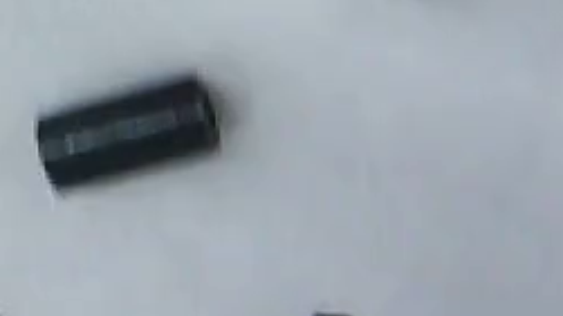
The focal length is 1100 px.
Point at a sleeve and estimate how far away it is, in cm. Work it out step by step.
Position in the image: (131, 131)
Edge pixels: (40, 154), (215, 108)
Size in the image = √((215 − 40)² + (154 − 108)²) = 181 px
Actual size ≈ 3.7 cm
Depth = focal length × actual size / size in the image = 1100 × 3.7 / 181 = 22.5 cm
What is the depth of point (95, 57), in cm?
22.9
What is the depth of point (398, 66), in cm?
22.3
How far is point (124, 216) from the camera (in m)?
0.23
